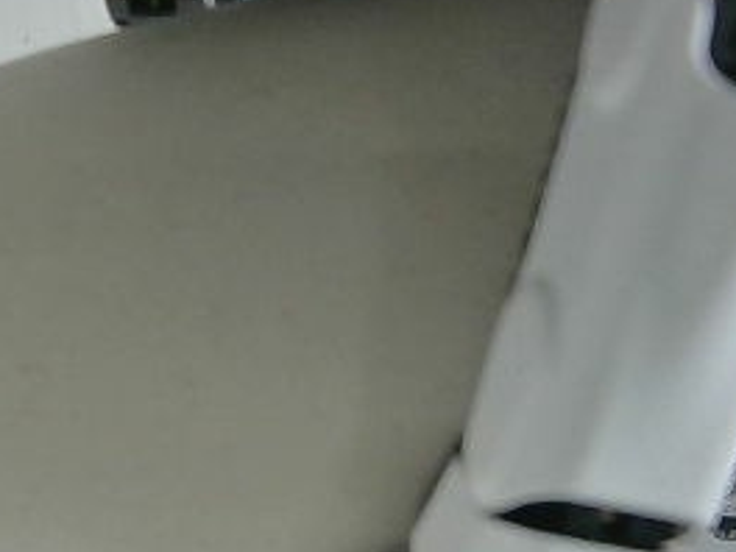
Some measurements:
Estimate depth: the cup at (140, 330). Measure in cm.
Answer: 11.3 centimeters
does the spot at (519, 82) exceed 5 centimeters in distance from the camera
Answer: yes
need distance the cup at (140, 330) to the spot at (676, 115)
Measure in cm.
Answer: 5.3 centimeters
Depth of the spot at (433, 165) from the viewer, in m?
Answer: 0.107 meters
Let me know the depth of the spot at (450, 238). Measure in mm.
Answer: 106 millimeters
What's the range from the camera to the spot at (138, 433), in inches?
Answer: 4.5 inches
